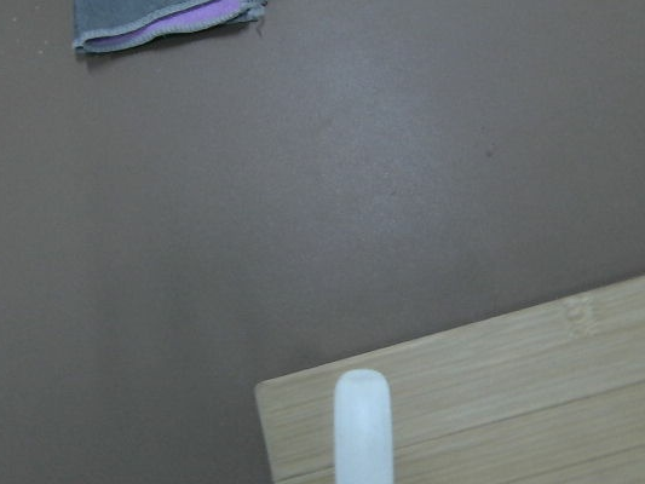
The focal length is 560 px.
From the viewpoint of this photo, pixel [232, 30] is 34.9 centimetres away.
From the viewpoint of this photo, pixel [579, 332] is 23.4 centimetres away.
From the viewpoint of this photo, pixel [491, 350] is 23.5 centimetres away.
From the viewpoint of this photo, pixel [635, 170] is 28.1 centimetres away.
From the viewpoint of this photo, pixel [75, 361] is 27.1 centimetres away.
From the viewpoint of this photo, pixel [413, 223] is 28.3 centimetres away.
